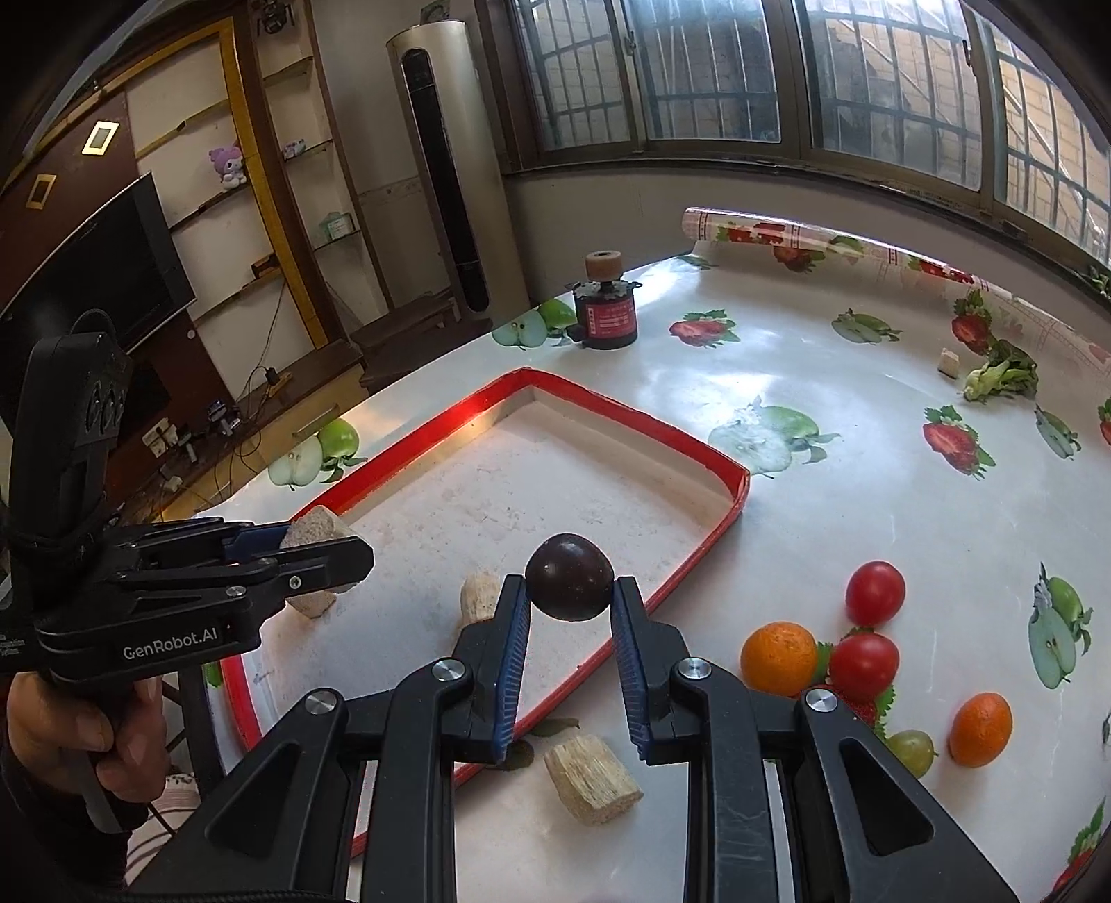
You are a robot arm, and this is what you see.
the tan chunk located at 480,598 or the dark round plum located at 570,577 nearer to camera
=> dark round plum
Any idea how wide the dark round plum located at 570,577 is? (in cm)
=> 2.5
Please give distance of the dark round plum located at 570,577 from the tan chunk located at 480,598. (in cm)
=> 9.9
